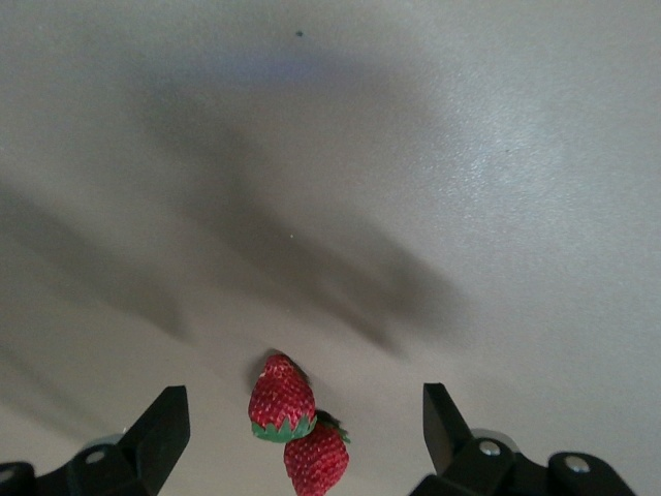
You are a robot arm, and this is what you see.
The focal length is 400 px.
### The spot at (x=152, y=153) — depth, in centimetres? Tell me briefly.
The camera is separated from the spot at (x=152, y=153) by 16.1 centimetres.

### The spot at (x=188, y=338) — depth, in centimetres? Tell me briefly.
The camera is separated from the spot at (x=188, y=338) by 18.9 centimetres.

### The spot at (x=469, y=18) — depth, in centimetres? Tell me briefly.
The camera is separated from the spot at (x=469, y=18) by 13.5 centimetres.

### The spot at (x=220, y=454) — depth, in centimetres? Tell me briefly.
The camera is separated from the spot at (x=220, y=454) by 21.3 centimetres.

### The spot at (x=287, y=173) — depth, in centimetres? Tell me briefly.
The camera is separated from the spot at (x=287, y=173) by 15.8 centimetres.

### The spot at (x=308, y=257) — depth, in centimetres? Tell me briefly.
The camera is separated from the spot at (x=308, y=257) by 17.0 centimetres.

